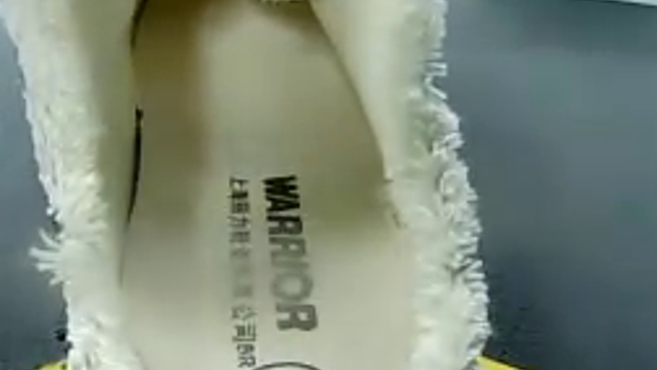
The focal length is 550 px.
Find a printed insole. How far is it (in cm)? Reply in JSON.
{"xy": [264, 259], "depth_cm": 12.1}
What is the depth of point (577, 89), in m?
0.227
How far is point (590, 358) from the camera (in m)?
0.124
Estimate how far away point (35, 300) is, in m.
0.140
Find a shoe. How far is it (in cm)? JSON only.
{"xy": [222, 14], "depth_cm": 16.2}
